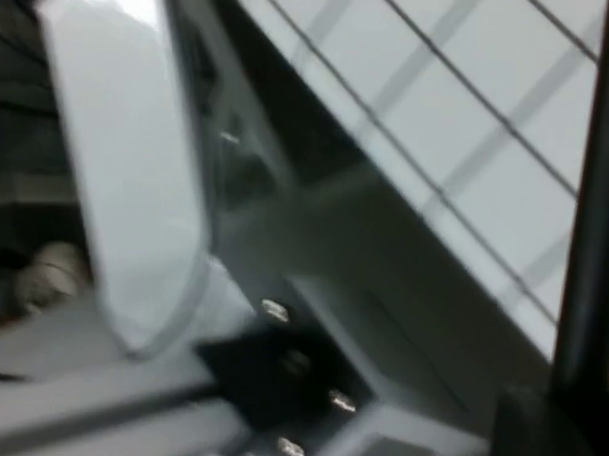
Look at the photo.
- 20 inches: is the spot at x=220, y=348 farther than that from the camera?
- No
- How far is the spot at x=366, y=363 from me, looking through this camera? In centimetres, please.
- Roughly 34.5 centimetres
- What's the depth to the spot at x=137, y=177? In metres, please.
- Roughly 0.444 metres
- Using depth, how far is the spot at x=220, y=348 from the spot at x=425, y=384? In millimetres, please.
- Roughly 113 millimetres
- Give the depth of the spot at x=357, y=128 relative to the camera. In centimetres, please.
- Roughly 33.8 centimetres
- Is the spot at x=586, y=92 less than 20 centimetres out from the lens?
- No
